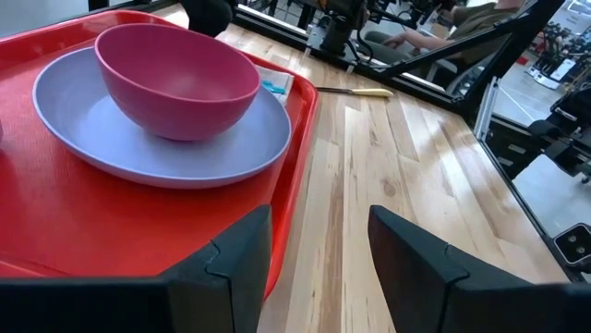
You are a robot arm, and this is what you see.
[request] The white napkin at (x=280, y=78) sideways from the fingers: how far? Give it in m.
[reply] Left 0.041 m.
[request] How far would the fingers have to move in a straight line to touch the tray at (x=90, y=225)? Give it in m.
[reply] Around 0.202 m.
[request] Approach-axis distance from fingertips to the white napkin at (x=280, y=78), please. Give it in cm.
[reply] Around 43.3 cm.
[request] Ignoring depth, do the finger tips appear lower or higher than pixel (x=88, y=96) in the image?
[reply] Lower.
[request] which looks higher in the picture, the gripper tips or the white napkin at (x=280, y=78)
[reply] The white napkin at (x=280, y=78).
